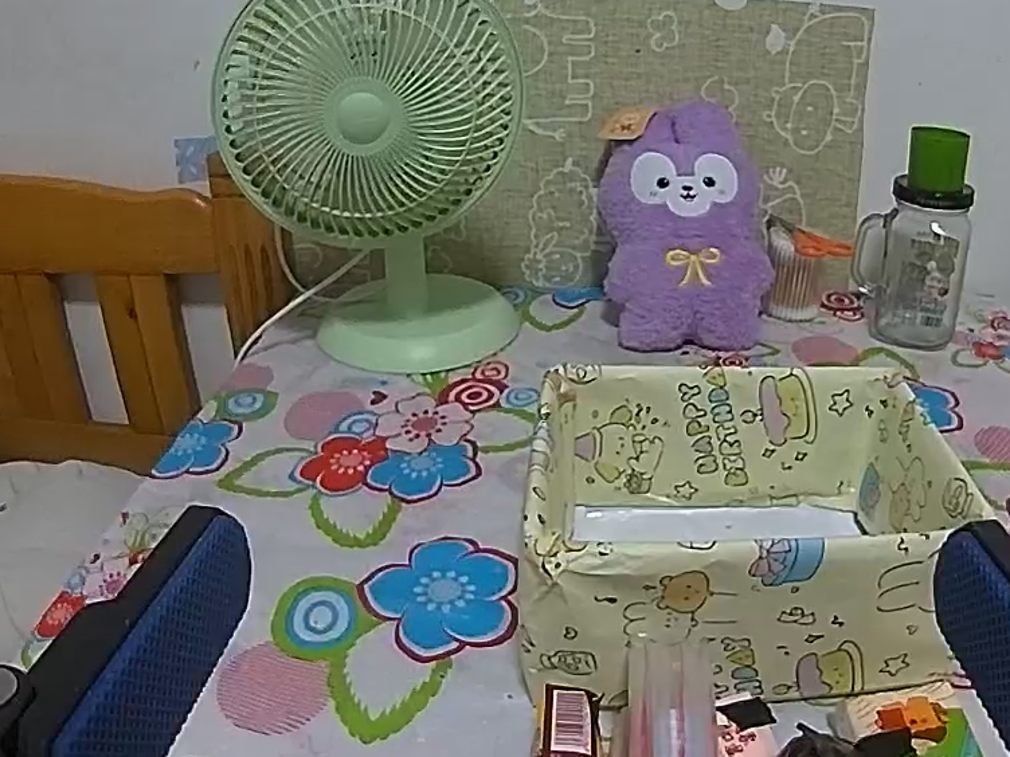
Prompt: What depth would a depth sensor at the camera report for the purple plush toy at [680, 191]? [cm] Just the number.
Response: 68.3

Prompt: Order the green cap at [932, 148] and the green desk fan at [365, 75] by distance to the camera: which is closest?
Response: green desk fan

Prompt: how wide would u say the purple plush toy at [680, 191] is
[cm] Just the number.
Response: 12.5

